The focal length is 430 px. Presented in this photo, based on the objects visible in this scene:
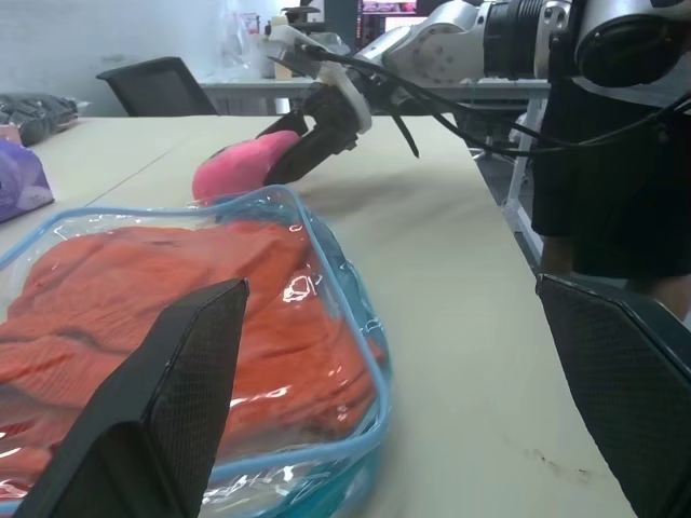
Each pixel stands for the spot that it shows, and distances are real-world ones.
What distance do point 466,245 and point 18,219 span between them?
41.7 cm

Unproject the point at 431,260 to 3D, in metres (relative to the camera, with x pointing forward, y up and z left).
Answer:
(0.321, 0.003, -0.067)

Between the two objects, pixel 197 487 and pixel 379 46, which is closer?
pixel 197 487

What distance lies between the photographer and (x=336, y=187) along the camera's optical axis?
1.453ft

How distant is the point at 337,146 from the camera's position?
366 millimetres

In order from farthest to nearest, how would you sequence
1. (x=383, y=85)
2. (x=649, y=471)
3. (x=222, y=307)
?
(x=383, y=85) > (x=222, y=307) > (x=649, y=471)

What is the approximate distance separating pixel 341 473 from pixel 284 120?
31.9 cm

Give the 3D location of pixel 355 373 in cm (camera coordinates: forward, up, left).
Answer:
(18.1, -4.6, -0.6)

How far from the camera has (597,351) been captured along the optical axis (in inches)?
3.03

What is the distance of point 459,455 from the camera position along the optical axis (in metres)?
0.179

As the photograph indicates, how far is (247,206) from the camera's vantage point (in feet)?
1.000

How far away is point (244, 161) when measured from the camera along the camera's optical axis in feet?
1.180

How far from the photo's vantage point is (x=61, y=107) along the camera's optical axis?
2.289 ft

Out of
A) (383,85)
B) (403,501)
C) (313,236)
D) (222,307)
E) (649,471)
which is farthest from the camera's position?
(383,85)

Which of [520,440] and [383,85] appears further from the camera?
[383,85]

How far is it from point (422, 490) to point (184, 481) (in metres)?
0.128

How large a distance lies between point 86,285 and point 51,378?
0.214ft

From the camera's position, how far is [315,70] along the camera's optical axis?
0.350 metres

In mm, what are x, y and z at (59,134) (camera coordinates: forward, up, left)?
(732, 228, 486)

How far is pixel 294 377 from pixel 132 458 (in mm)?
123

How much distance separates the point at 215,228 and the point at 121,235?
0.057 meters

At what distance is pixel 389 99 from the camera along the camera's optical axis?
0.375 meters

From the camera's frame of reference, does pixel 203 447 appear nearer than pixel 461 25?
Yes
